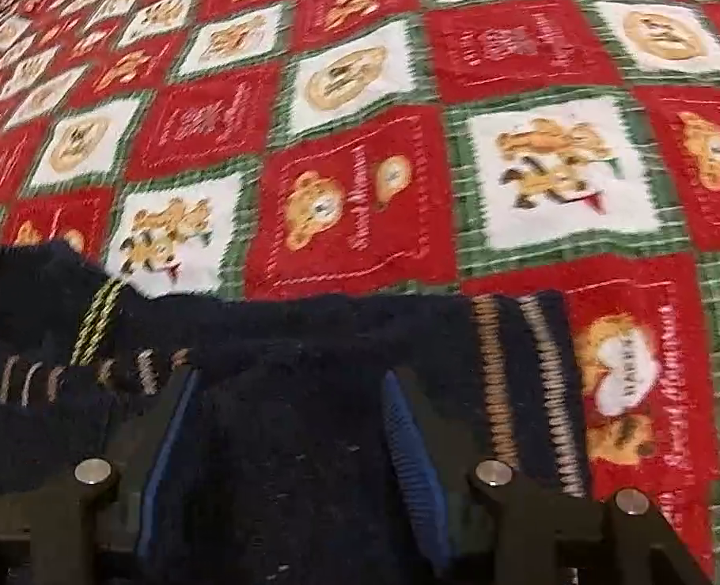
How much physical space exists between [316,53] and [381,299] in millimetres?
199

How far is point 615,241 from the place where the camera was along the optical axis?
6.54 inches

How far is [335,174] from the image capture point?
0.223 meters

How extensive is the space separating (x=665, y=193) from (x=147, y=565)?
0.681 feet

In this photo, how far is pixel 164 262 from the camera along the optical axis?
22.6 cm

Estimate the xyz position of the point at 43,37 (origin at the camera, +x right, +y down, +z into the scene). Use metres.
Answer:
(-0.409, -0.335, 0.475)

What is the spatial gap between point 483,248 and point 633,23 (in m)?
0.184

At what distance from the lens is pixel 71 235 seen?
0.820ft

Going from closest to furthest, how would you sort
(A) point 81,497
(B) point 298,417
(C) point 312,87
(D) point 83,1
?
(A) point 81,497
(B) point 298,417
(C) point 312,87
(D) point 83,1

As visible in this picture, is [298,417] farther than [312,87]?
No

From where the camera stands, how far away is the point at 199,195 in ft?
0.802

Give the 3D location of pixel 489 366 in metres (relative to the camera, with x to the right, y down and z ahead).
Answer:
(0.037, 0.021, 0.134)

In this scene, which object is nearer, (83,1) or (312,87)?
(312,87)

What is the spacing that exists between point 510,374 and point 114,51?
1.404ft

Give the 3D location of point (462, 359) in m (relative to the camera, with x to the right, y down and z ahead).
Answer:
(0.029, 0.019, 0.136)

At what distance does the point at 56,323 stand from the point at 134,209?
8.8cm

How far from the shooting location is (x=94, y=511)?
0.064 metres

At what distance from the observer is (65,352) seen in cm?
18.3

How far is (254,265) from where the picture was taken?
0.695 ft

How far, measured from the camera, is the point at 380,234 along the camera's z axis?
0.200 metres

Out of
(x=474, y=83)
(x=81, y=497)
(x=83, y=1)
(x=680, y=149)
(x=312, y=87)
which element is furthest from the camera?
(x=83, y=1)

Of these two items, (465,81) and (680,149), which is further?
(465,81)

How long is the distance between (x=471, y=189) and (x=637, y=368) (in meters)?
0.097
